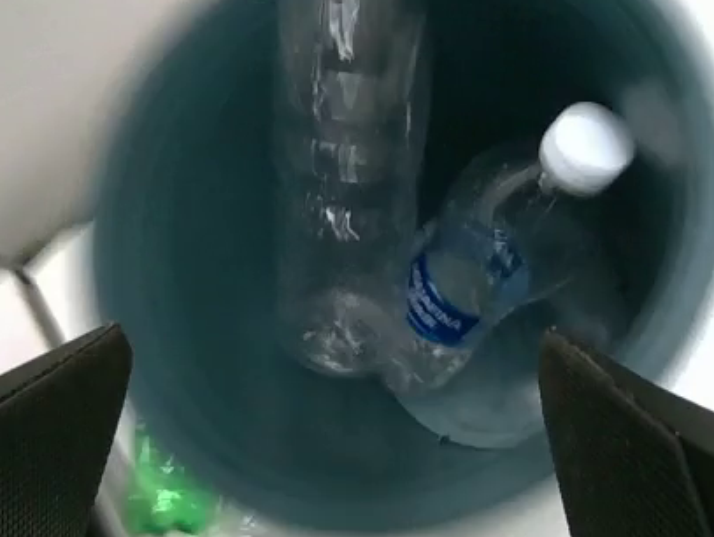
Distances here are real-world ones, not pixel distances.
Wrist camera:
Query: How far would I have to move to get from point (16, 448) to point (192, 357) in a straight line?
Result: About 7.3 inches apart.
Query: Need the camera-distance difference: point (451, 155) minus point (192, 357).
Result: I'd say 4.2 inches.
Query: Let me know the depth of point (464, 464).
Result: 8.5 inches, roughly.
